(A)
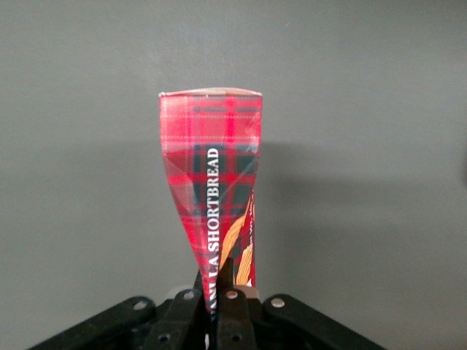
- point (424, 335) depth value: 39.1 centimeters
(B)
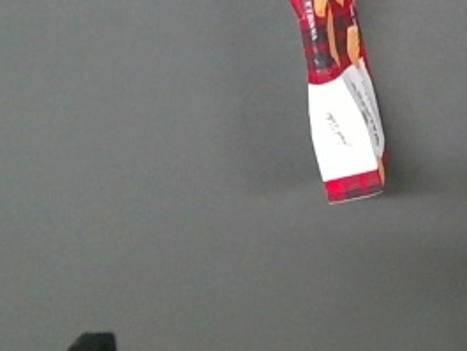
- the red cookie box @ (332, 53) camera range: 47.4 centimeters
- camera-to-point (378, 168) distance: 48.4 centimeters
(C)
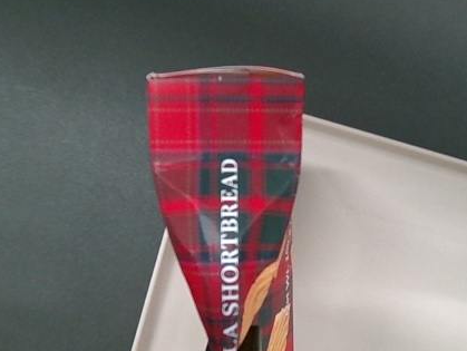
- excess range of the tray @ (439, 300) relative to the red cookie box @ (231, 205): 15.8 centimeters
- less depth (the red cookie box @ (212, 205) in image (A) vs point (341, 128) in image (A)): the red cookie box @ (212, 205) in image (A)
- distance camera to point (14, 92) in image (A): 34.5 centimeters
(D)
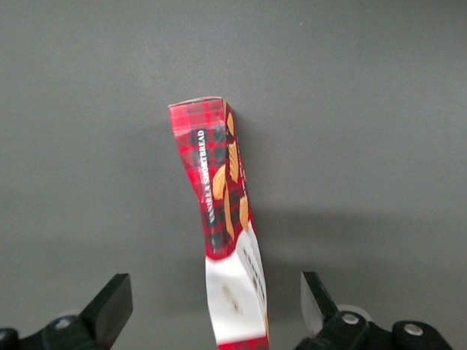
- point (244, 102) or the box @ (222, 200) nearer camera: the box @ (222, 200)
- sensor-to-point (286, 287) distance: 33.7 centimeters
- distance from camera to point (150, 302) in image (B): 67.3 centimeters
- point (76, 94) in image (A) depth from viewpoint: 34.3 centimeters
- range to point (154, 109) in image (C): 11.9 centimeters
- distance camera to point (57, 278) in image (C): 27.9 centimeters
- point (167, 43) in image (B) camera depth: 59.8 centimeters
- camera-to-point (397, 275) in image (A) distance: 37.5 centimeters
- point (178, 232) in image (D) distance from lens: 33.4 centimeters
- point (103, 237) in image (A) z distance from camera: 37.8 centimeters
